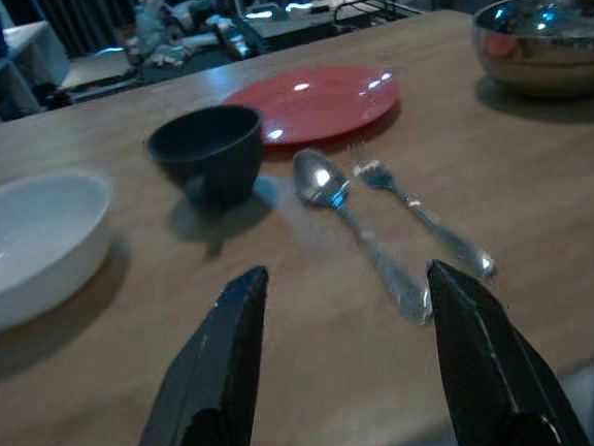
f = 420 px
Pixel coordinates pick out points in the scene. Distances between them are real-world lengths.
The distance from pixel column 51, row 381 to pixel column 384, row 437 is 194 mm.
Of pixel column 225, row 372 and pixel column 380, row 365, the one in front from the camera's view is pixel column 225, row 372.
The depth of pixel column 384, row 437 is 191 mm.
